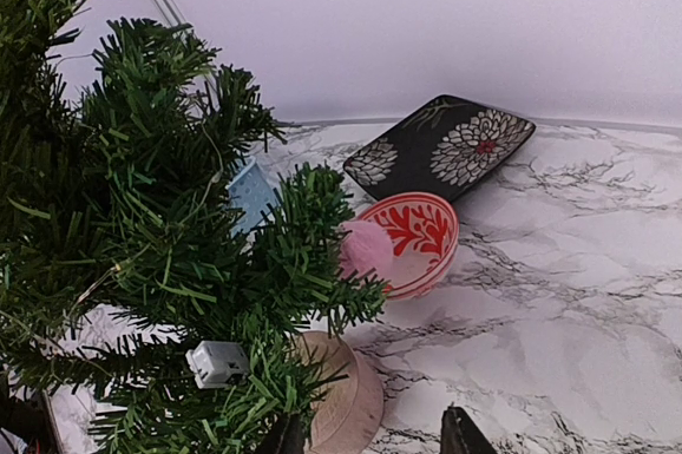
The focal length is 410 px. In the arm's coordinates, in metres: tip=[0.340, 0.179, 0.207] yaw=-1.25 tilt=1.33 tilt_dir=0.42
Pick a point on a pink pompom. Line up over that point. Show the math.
Pink pompom: pixel (368, 245)
Where the gripper would land: below the picture
Offset right in the picture ≈ -0.037 m
Offset up in the picture ≈ 0.170 m
Picture right, in the arm's axes = (cos(yaw), sin(yaw)) = (cos(-1.25), sin(-1.25)) = (0.315, -0.949)
Picture up, in the arm's axes = (-sin(yaw), cos(yaw)) = (0.949, 0.315)
Move = offset right × picture right + offset up × picture up = -0.037 × (0.315, -0.949) + 0.170 × (0.949, 0.315) = (0.150, 0.089) m
Goal = tip + move = (0.340, 0.179) + (0.150, 0.089) = (0.490, 0.268) m
Length of the move = √(0.150² + 0.089²) = 0.174 m
Lined up before moving (within 0.02 m)? 0.174 ≥ 0.02, so no
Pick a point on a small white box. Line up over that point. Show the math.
Small white box: pixel (218, 363)
Where the gripper would land: below the picture
Offset right in the picture ≈ -0.079 m
Offset up in the picture ≈ 0.047 m
Picture right, in the arm's axes = (cos(yaw), sin(yaw)) = (cos(-1.25), sin(-1.25)) = (0.315, -0.949)
Picture up, in the arm's axes = (-sin(yaw), cos(yaw)) = (0.949, 0.315)
Move = offset right × picture right + offset up × picture up = -0.079 × (0.315, -0.949) + 0.047 × (0.949, 0.315) = (0.020, 0.090) m
Goal = tip + move = (0.340, 0.179) + (0.020, 0.090) = (0.360, 0.269) m
Length of the move = √(0.020² + 0.090²) = 0.092 m
Lined up before moving (within 0.02 m)? 0.092 ≥ 0.02, so no
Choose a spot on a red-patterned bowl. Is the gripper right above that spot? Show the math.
Red-patterned bowl: pixel (420, 222)
Where the gripper would land: below the picture
Offset right in the picture ≈ -0.012 m
Offset up in the picture ≈ 0.262 m
Picture right, in the arm's axes = (cos(yaw), sin(yaw)) = (cos(-1.25), sin(-1.25)) = (0.315, -0.949)
Picture up, in the arm's axes = (-sin(yaw), cos(yaw)) = (0.949, 0.315)
Move = offset right × picture right + offset up × picture up = -0.012 × (0.315, -0.949) + 0.262 × (0.949, 0.315) = (0.245, 0.094) m
Goal = tip + move = (0.340, 0.179) + (0.245, 0.094) = (0.585, 0.273) m
Length of the move = √(0.245² + 0.094²) = 0.262 m
Lined up (within 0.02 m)? 0.262 ≥ 0.02, so no
